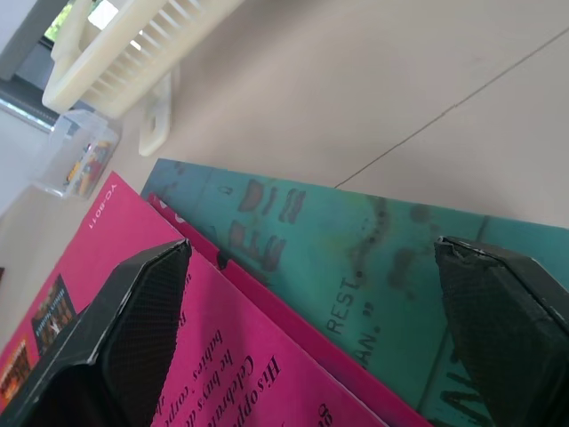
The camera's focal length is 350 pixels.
The teal-green book located at (356, 241) is at a depth of 11 centimetres.
Subtracting the depth of the point at (110, 321) from that of the point at (243, 381) gives 4 centimetres.
Measured from the camera, the farther of the point at (534, 279) and the point at (300, 329) is the point at (300, 329).
The real-world distance between the point at (243, 381) and the teal-green book located at (356, 241) is approximately 5 centimetres.
The depth of the point at (224, 241) is 15 centimetres.
In the depth comparison of the point at (101, 308) and the point at (495, 209), the closer one is the point at (101, 308).
As the crow flies, the point at (300, 329) to the point at (495, 209) is 8 centimetres.
The point at (101, 308) and the point at (534, 279) are 8 centimetres apart.
